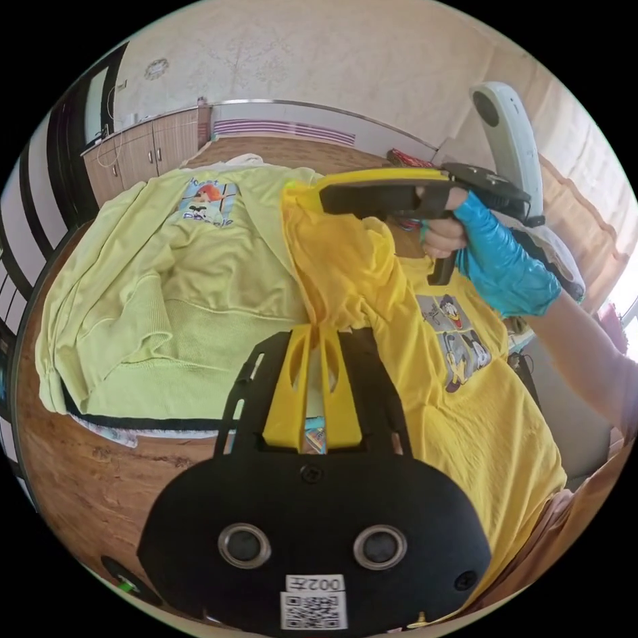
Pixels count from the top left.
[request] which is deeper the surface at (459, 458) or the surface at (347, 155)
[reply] surface at (347, 155)
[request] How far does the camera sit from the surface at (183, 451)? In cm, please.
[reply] 54.7
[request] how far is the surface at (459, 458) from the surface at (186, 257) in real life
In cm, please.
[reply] 53.1
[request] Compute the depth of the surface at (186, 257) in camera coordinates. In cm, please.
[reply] 24.7
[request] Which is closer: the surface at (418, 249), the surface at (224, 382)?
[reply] surface at (224, 382)
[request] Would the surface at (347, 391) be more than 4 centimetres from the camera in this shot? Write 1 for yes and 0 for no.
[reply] 1
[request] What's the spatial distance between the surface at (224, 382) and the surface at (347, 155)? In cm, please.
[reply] 180.0
